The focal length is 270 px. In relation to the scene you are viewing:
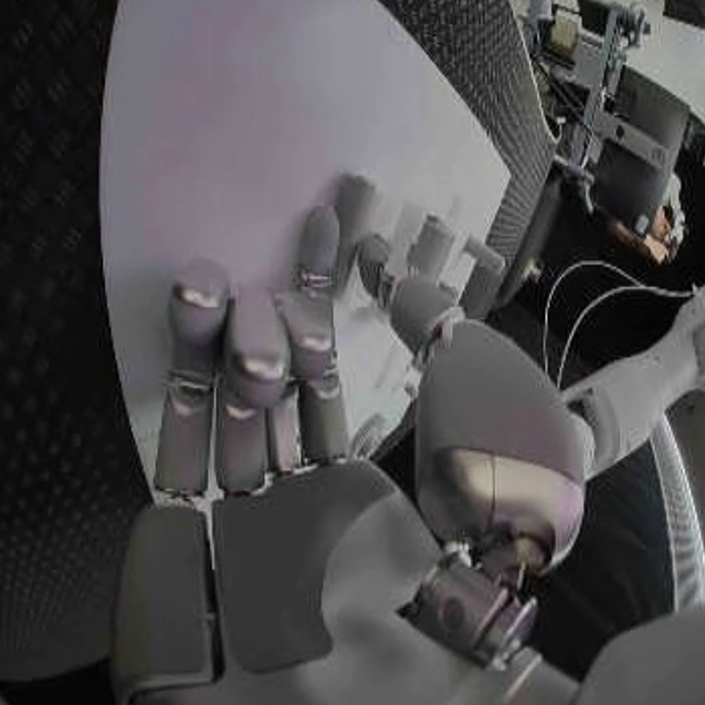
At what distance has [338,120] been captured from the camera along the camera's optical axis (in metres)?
0.10

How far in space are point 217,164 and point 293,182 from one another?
33 mm

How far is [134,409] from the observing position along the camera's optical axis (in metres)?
0.10

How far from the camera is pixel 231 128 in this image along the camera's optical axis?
2.74 inches

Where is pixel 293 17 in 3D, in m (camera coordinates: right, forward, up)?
(-0.020, 0.060, 0.088)

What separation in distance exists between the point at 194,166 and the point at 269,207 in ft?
0.11

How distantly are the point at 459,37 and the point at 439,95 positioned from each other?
4.0cm

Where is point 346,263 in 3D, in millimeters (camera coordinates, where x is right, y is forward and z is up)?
(-3, 144, 39)

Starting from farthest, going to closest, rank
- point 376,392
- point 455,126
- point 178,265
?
1. point 376,392
2. point 455,126
3. point 178,265

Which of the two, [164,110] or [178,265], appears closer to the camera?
[164,110]

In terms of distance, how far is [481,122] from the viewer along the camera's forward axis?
181 millimetres

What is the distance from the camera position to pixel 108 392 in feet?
0.28

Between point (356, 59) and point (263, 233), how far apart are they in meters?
0.07

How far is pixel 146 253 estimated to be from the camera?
0.07 meters

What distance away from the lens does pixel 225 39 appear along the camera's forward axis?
2.04 inches

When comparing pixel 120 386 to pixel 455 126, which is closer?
pixel 120 386

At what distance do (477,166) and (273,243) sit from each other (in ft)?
0.66

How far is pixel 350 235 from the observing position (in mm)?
135

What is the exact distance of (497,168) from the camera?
9.56 inches

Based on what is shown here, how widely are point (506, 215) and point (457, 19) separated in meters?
0.30

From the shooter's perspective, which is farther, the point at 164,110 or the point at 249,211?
the point at 249,211

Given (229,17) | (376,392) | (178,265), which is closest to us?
(229,17)

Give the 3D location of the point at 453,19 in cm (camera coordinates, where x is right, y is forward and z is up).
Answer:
(6.2, 10.3, 15.6)
